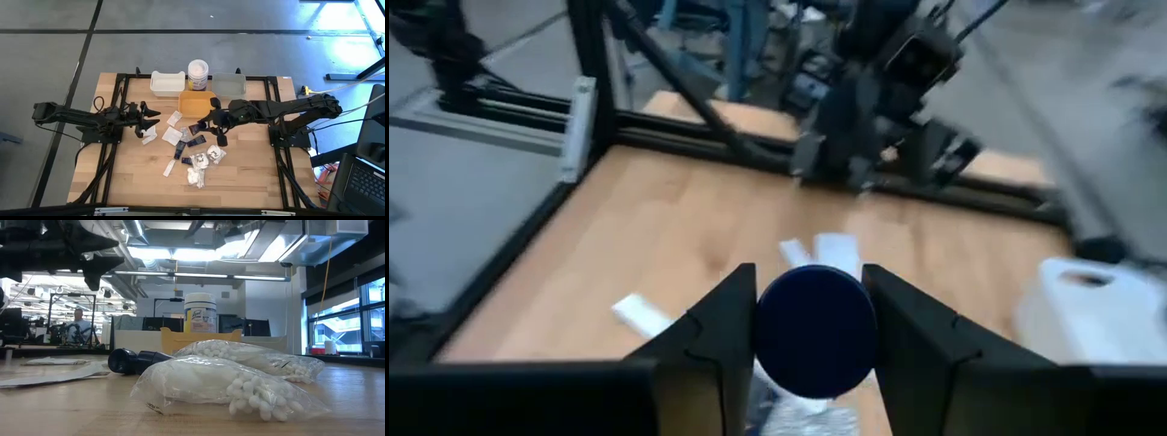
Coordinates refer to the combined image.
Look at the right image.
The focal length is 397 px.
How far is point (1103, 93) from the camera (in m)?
3.260
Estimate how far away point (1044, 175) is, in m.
0.688
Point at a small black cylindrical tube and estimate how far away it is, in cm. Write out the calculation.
Location: (813, 332)
Edge pixels: (815, 266), (815, 399)
Size in pixels = 399 - 266 = 133 px
Physical size ~ 2.9 cm
Depth = focal length * physical size / size in pixels = 397 * 2.9 / 133 = 8.7 cm
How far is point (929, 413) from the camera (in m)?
0.069
